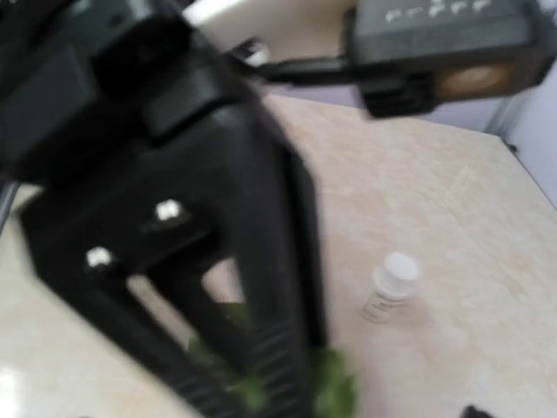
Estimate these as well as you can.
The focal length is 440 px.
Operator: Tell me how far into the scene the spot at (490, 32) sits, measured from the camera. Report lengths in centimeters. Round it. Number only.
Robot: 9
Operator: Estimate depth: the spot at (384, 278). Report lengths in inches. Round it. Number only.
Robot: 14
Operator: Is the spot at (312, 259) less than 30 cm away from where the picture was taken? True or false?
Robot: true
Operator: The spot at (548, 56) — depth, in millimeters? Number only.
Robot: 93
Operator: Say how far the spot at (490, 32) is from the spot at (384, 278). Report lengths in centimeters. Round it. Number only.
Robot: 28
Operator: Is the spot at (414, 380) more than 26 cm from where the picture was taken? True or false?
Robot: true
